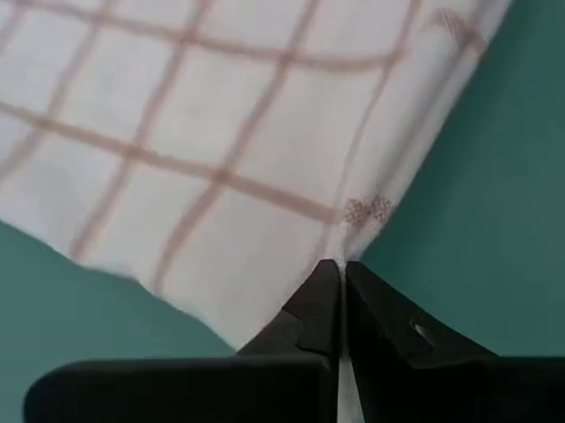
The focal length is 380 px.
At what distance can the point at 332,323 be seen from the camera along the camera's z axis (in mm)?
71

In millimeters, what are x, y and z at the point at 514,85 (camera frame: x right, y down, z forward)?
(101, -55, 158)

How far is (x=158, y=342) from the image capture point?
0.560 feet

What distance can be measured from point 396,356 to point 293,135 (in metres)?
0.119

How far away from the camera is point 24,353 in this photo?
183 millimetres

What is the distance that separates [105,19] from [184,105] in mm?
68

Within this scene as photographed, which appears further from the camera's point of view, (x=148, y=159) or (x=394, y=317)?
(x=148, y=159)

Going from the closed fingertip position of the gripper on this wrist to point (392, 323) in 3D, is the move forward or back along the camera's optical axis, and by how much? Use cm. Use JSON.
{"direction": "back", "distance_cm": 4.1}

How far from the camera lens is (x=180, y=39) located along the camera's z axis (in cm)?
18.4

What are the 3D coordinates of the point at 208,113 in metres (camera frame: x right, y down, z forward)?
(-0.033, -0.044, 0.174)

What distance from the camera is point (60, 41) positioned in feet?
0.655

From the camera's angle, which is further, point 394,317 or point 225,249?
point 225,249

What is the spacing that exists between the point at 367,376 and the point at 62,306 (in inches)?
6.28

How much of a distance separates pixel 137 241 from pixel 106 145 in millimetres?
49

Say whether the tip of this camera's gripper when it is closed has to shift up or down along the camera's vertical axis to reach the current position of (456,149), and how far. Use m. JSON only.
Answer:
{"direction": "up", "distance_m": 0.046}

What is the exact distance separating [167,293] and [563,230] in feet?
0.530

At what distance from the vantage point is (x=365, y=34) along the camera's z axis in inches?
6.26

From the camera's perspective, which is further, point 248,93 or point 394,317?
point 248,93

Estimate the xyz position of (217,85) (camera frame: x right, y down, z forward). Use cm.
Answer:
(-3.0, -5.8, 17.6)

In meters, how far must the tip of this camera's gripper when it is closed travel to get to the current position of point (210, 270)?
0.068

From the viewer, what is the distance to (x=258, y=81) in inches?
6.77

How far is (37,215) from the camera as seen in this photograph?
181 millimetres

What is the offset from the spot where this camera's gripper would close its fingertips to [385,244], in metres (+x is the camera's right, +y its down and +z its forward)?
(0.026, -0.006, 0.048)

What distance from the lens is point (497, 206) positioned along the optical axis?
0.492ft

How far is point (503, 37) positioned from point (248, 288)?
0.155 m
